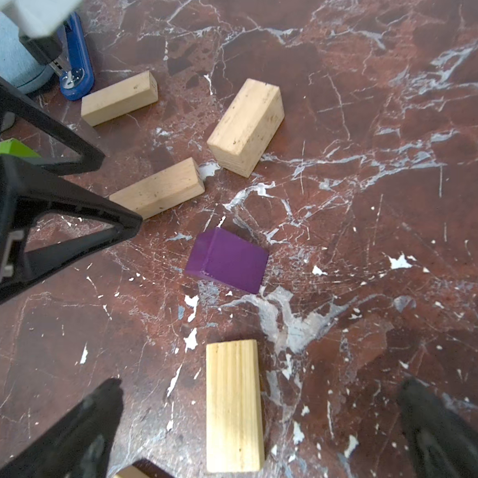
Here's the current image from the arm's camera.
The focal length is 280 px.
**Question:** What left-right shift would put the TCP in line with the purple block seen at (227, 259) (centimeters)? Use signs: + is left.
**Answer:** 1.7

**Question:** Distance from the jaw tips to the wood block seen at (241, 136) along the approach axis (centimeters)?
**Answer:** 14.4

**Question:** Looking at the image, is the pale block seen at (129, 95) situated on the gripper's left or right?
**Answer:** left

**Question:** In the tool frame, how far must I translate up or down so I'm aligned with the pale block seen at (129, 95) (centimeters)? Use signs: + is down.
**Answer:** -7.8

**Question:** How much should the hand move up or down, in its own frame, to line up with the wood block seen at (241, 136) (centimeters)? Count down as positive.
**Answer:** -5.6

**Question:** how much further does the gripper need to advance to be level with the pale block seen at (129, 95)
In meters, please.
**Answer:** 0.233

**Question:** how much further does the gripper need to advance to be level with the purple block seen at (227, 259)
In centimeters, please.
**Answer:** 9.0

